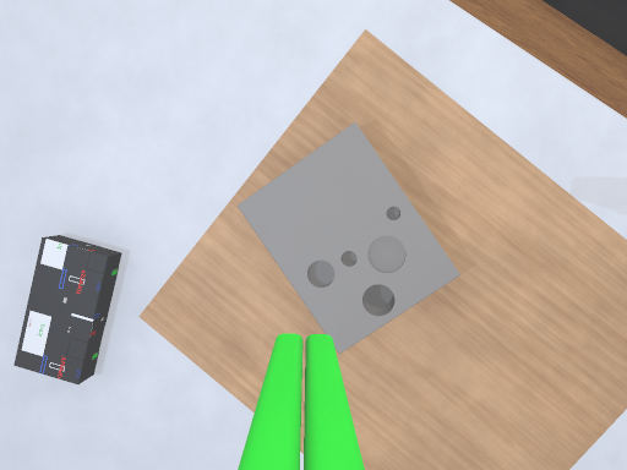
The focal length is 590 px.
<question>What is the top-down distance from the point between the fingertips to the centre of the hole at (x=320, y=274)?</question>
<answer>3.6 cm</answer>
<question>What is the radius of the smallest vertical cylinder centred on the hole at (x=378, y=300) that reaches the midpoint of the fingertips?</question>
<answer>5.3 cm</answer>
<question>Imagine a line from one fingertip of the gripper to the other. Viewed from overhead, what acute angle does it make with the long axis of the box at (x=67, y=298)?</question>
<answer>76 deg</answer>
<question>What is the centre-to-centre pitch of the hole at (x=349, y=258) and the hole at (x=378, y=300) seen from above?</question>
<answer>4.1 cm</answer>
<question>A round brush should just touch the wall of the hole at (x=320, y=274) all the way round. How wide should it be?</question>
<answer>2.2 cm</answer>
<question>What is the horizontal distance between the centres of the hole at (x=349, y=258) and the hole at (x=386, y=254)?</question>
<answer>3.0 cm</answer>
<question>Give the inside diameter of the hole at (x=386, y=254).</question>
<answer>3.0 cm</answer>
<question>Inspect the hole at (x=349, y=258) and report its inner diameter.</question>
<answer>1.3 cm</answer>
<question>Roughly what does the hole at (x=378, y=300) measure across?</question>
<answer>2.6 cm</answer>
